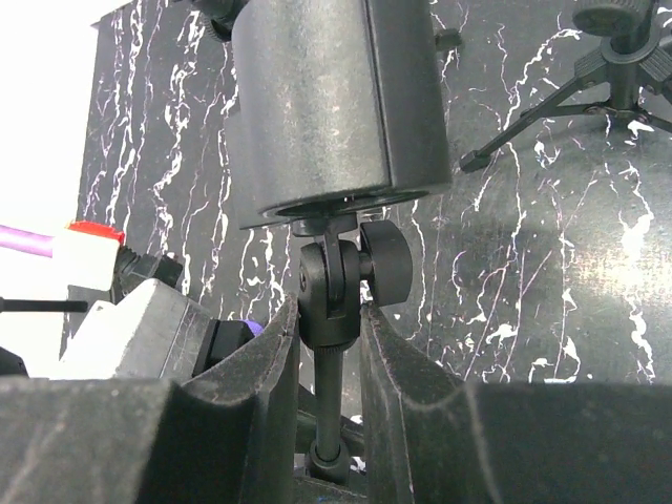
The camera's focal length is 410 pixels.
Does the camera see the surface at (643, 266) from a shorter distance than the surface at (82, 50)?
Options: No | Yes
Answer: Yes
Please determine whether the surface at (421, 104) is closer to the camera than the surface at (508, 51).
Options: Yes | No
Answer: Yes
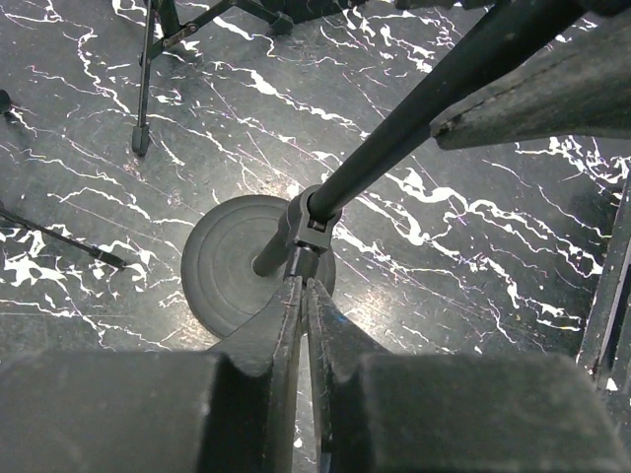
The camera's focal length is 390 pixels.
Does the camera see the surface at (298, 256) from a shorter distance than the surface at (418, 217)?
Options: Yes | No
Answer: Yes
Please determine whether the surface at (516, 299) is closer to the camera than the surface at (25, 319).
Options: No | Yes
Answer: No
